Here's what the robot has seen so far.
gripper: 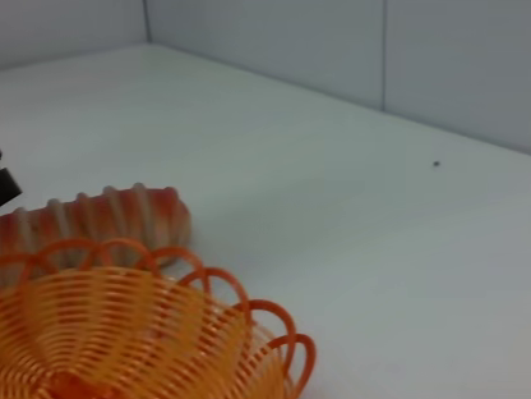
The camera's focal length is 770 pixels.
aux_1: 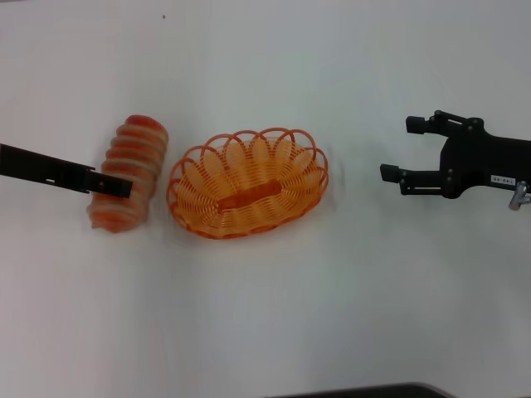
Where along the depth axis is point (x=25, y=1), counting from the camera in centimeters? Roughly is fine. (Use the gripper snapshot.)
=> 88 cm.
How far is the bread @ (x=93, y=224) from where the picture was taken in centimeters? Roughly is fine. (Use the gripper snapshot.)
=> 42 cm.
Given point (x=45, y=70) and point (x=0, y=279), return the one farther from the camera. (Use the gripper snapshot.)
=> Point (x=45, y=70).
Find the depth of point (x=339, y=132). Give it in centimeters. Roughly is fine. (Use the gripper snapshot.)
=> 62 cm.
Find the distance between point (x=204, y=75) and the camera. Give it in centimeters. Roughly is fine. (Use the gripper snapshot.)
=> 81 cm.
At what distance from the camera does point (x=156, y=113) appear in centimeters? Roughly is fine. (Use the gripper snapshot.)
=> 71 cm.
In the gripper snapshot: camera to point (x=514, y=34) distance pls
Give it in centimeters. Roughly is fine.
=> 53 cm.
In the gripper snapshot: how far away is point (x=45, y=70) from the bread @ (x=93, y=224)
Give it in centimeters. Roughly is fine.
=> 52 cm.
